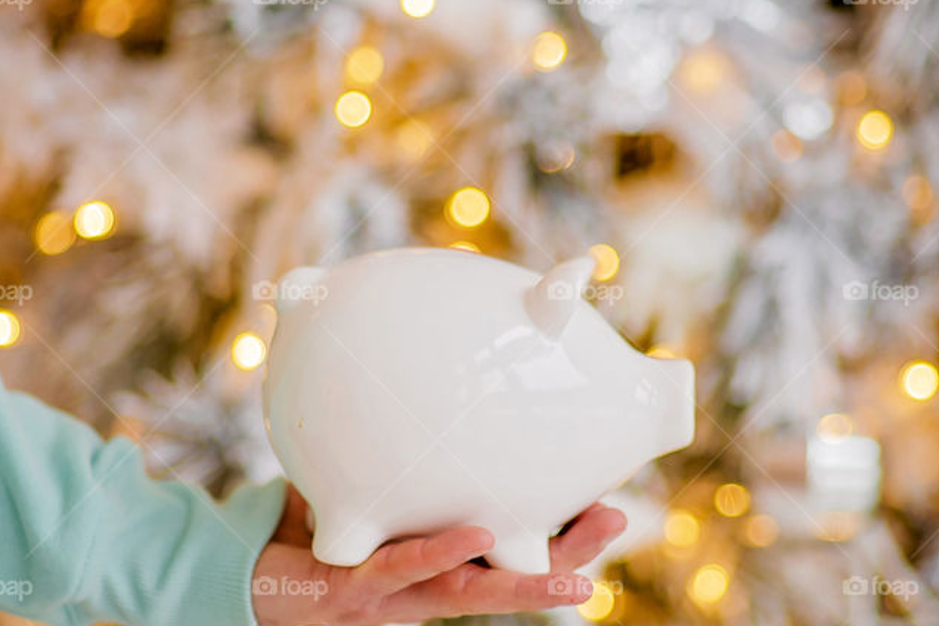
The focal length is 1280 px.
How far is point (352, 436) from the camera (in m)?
0.540
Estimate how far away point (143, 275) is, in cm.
76.5
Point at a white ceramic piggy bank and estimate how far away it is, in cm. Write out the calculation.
Location: (459, 399)
Opposite edges: (265, 390), (693, 417)
Size in pixels = √((693 − 265)² + (417 − 390)²) = 429 px
Physical size ≈ 18.5 cm
Depth = focal length × physical size ÷ size in pixels = 1280 × 18.5 ÷ 429 = 55.2 cm
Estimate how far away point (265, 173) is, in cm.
78.6
